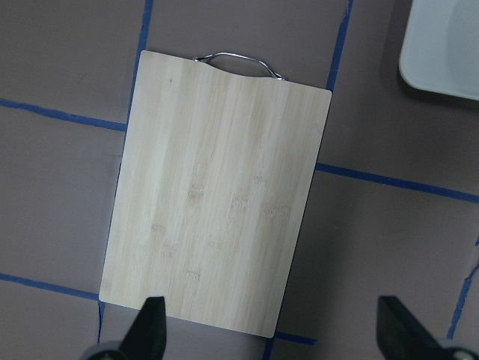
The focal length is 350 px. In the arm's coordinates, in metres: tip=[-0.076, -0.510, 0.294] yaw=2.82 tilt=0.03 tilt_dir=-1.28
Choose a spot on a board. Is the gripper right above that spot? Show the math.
Board: pixel (221, 145)
Where the gripper would land: (257, 206)
Offset right in the image ≈ -0.044 m
Offset up in the image ≈ 0.078 m
Image right, in the arm's axes = (cos(yaw), sin(yaw)) = (cos(2.82), sin(2.82)) = (-0.949, 0.316)
Image up, in the arm's axes = (-sin(yaw), cos(yaw)) = (-0.316, -0.949)
Move = offset right × image right + offset up × image up = -0.044 × (-0.949, 0.316) + 0.078 × (-0.316, -0.949) = (0.017, -0.088) m
Goal = tip + move = (-0.076, -0.510) + (0.017, -0.088) = (-0.059, -0.598) m
Distance to move = √(0.017² + (-0.088)²) = 0.090 m
Lined up (within 0.02 m)? 0.090 ≥ 0.02, so no
